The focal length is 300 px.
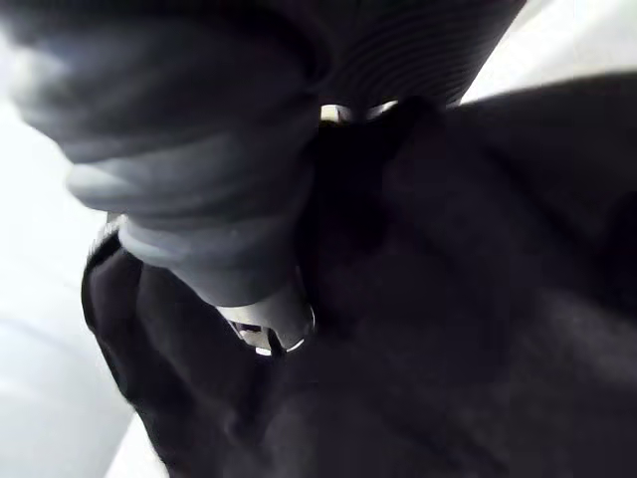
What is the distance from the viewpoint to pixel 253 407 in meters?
0.107

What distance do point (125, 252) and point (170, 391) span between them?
0.059m

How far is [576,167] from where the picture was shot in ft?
0.261

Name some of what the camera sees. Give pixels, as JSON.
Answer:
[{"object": "dark cloth", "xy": [448, 300]}]

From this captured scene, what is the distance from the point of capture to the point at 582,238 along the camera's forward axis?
0.079 metres

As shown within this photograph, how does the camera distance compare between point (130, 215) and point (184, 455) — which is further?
point (184, 455)

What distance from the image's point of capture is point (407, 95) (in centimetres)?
8.0

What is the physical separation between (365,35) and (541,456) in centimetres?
10.5

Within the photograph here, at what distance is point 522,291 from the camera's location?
8.2 cm

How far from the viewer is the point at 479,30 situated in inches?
2.71

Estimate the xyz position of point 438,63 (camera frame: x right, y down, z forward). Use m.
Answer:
(0.031, -0.045, 0.073)

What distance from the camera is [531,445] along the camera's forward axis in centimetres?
7.4

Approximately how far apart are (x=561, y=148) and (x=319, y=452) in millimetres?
113

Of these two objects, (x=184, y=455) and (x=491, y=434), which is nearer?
(x=491, y=434)

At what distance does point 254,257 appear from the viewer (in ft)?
0.231

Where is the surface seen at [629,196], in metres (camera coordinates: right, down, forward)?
(0.081, -0.013, 0.075)

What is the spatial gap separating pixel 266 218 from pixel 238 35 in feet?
0.113

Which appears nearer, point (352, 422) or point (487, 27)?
point (487, 27)
